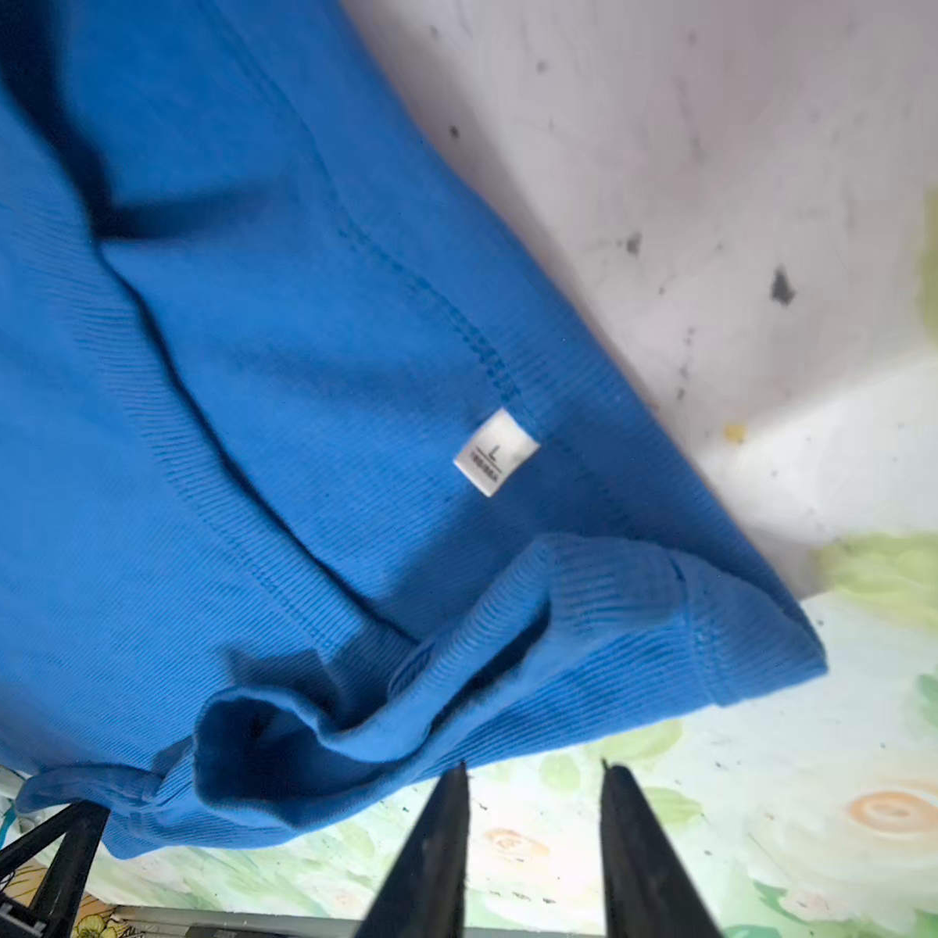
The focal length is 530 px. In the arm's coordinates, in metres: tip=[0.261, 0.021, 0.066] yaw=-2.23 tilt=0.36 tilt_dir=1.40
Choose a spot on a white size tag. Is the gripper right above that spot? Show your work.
White size tag: at (497, 450)
Spot straight below the gripper: (566, 671)
Gap right in the picture ≈ -0.023 m
Gap up in the picture ≈ 0.036 m
Picture right, in the arm's axes = (cos(yaw), sin(yaw)) = (cos(-2.23), sin(-2.23)) = (-0.612, -0.790)
Picture up, in the arm's axes = (-sin(yaw), cos(yaw)) = (0.790, -0.612)
Move = gap right × picture right + gap up × picture up = -0.023 × (-0.612, -0.790) + 0.036 × (0.790, -0.612) = (0.043, -0.004) m
Target = tip + move = (0.261, 0.021) + (0.043, -0.004) = (0.304, 0.017) m
Distance to move = √(0.043² + (-0.004)²) = 0.043 m
Lined up (within 0.02 m)? 0.043 ≥ 0.02, so no
